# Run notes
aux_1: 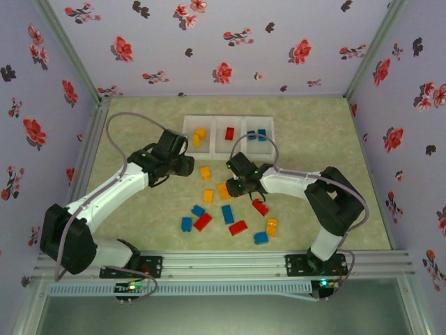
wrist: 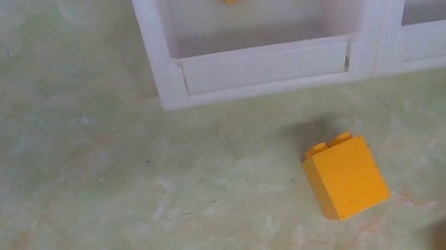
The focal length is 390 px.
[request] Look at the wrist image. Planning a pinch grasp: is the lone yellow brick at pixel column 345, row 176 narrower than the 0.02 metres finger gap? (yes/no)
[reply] no
